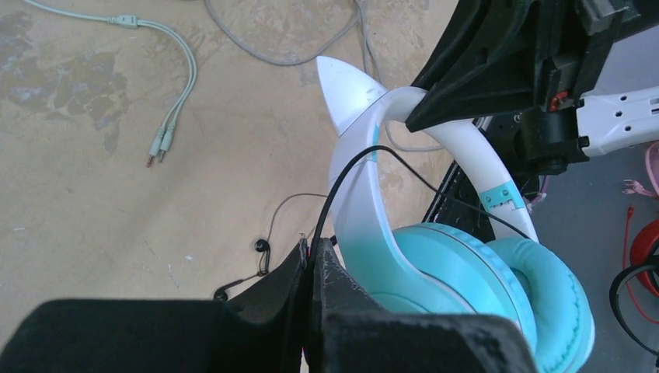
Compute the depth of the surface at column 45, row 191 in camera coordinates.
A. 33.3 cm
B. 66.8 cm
A
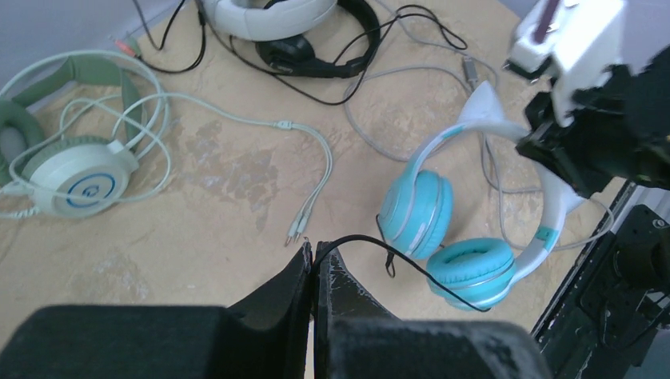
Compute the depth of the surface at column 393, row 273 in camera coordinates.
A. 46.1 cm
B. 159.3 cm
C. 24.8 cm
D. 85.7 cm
A
